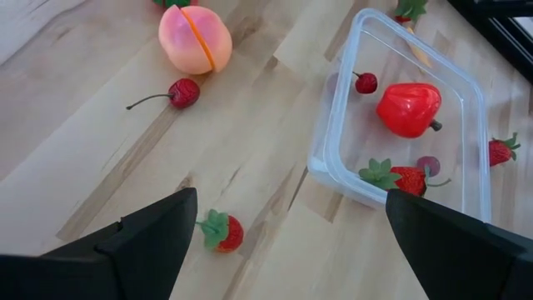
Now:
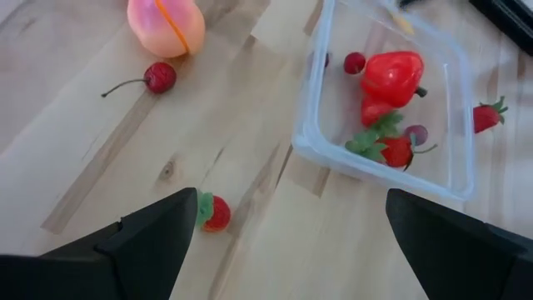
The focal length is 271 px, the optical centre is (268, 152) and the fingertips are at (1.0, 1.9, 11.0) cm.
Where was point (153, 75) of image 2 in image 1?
[178, 91]
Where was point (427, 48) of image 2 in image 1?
[443, 82]
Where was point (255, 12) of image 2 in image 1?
[278, 34]
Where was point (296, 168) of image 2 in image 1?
[309, 192]
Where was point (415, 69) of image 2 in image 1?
[432, 102]
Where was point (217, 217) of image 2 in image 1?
[231, 238]
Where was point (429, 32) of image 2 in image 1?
[446, 66]
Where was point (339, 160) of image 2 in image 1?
[353, 187]
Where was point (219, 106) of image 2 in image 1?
[238, 125]
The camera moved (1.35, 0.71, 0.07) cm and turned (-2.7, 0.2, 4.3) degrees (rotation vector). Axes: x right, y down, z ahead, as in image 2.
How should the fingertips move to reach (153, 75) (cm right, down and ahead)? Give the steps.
Same point in image 1: (178, 91)
Lens distortion: small
Corrected for the turn = (178, 91) rotated by (2.7, -0.2, -4.3) degrees = (171, 84)
Parallax in x = 171 − 153 = 18 px
Pixels from centre = 171 − 268 = -97 px
Depth = (focal length × move right − pixels from centre × move ahead) / parallax = (271 × 1.35 − (-97) × 0.07) / 18 = (365.85 − (-6.79)) / 18 = 372.64 / 18 = 20.7 cm
Right of the camera ≈ -8.9 cm
Down from the camera ≈ -6.0 cm
Offset = (right, down, depth) − fingertips = (-8.9, -6.0, 20.7) − (1.0, 1.9, 11.0) = (-9.9, -7.9, 9.7) cm
Between the fingers? no
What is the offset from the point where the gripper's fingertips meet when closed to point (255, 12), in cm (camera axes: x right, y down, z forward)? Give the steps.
Same point in image 1: (278, 34)
Lens distortion: small
Corrected for the turn = (278, 34) rotated by (2.7, -0.2, -4.3) degrees = (268, 18)
Parallax in x = 268 − 255 = 13 px
Pixels from centre = 268 − 268 = 0 px
Depth = (focal length × move right − pixels from centre × move ahead) / parallax = (271 × 1.35 − 0 × 0.07) / 13 = (365.85 − 0) / 13 = 365.85 / 13 = 28.1 cm
Right of the camera = (x − centre x) × depth / focal length = (255 − 268) × 28.1 / 271 = -1.3 cm
Down from the camera = (y − centre y) × depth / focal length = (12 − 152) × 28.1 / 271 = -14.5 cm
Offset = (right, down, depth) − fingertips = (-1.3, -14.5, 28.1) − (1.0, 1.9, 11.0) = (-2.3, -16.4, 17.1) cm
Between the fingers? no
